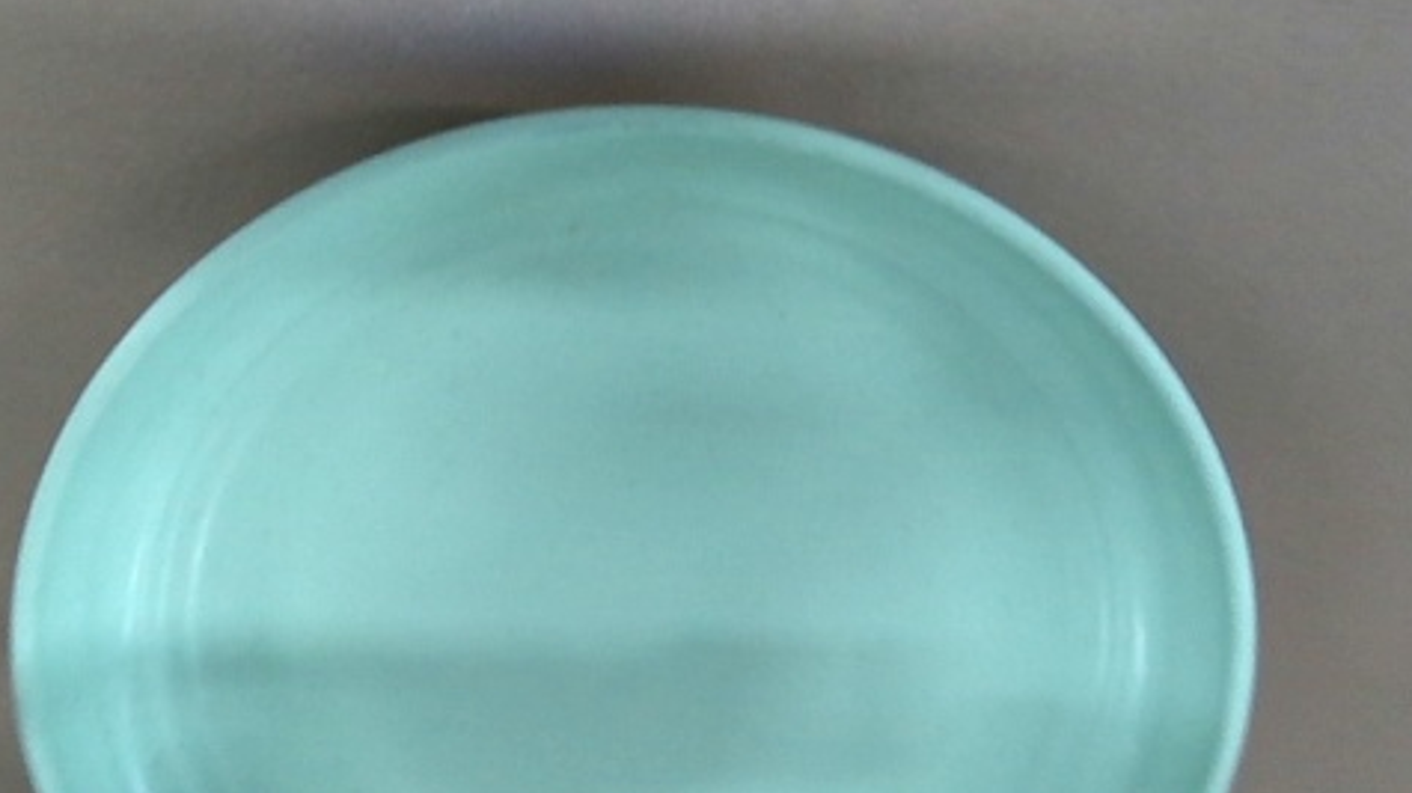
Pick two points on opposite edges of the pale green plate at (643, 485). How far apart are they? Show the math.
True span ~ 18.8 cm
Opposite edges: (23, 540), (1253, 634)
Apparent span = sqrt((1253 - 23)**2 + (634 - 540)**2) = 1234 px
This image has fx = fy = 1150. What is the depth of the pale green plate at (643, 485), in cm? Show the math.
Distance = focal length * true span / apparent span = 1150 * 18.8 / 1234 = 17.5 cm
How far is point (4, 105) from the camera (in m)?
0.17
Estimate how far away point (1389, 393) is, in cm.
18.8
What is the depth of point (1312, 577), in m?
0.20
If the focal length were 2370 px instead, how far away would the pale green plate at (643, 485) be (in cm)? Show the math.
Distance = focal length * true span / apparent span = 2370 * 18.8 / 1234 = 36.1 cm
